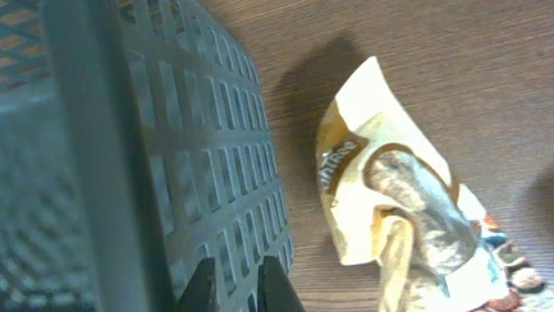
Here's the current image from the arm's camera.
For the log: distance between point x=442, y=232 and point x=68, y=293? Answer in centimeters. Roughly is fine.

35 cm

For the log: distance between point x=301, y=201 and point x=236, y=35? Answer in centimeters. Roughly is fine.

16 cm

For the log: distance between point x=283, y=143 and point x=447, y=108? Answer in centimeters. Roughly is fine.

13 cm

Depth difference? point x=301, y=201 vs. point x=442, y=232. Answer in centimeters. Roughly is fine.

6 cm

Depth reading at point x=323, y=248? Answer in centimeters. Roughly is fine.

36 cm

How much distance separates the camera from point x=68, y=293? Answer in centimeters. Roughly is fine.

41 cm

Tell me if point x=283, y=143 is beyond 52 cm from the camera. Yes or no?

no

